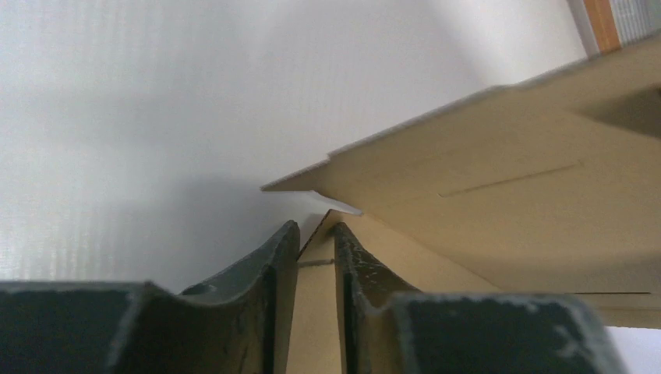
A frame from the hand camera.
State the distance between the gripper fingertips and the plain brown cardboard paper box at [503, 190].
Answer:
77 mm
